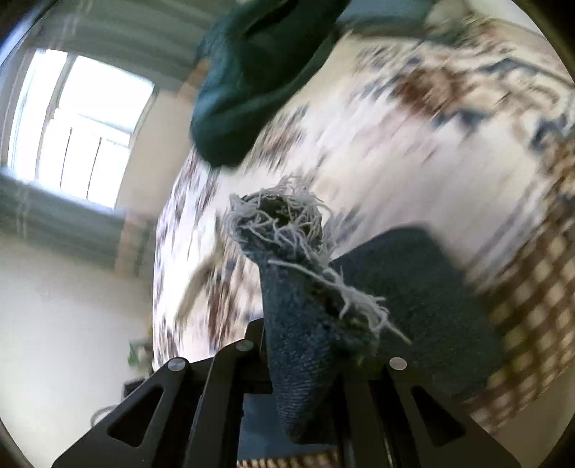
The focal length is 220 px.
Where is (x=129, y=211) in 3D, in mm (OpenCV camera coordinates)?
(-1593, -350, 1856)

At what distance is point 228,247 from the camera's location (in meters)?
0.534

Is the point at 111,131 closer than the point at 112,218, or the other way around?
the point at 111,131

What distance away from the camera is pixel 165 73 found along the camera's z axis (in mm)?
1043

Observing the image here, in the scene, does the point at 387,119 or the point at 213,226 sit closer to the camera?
the point at 387,119

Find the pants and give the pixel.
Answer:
(298, 324)

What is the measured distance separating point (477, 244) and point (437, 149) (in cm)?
12.6

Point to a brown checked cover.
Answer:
[532, 295]

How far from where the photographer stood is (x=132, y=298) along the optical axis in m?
2.005

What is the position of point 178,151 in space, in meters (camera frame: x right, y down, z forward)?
(-0.939, -0.824, 1.675)

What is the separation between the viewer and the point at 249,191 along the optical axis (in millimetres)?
532

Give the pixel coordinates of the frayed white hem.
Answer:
(284, 223)

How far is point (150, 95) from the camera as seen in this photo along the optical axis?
1238 mm

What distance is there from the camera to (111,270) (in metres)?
2.033

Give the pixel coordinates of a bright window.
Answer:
(79, 119)

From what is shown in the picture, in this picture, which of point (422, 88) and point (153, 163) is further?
point (153, 163)

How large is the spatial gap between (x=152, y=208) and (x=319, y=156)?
2162mm

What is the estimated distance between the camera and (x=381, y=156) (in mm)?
271

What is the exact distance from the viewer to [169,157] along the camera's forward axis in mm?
1684

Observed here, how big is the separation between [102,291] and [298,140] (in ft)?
8.267

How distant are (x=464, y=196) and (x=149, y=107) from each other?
2.021 metres
